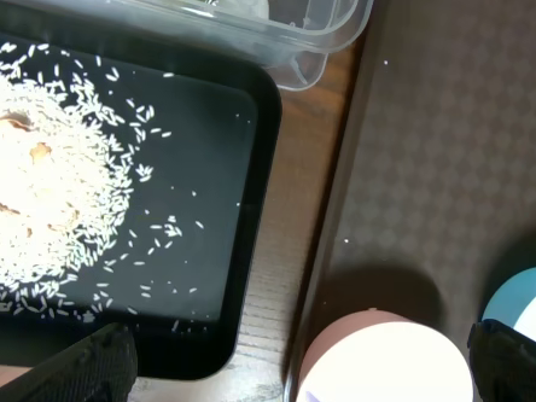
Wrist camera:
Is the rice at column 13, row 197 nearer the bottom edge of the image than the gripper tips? no
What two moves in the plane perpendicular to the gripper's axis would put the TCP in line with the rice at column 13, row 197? left 6.8 inches / down 1.1 inches
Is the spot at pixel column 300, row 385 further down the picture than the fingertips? yes
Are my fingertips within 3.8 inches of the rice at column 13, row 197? no
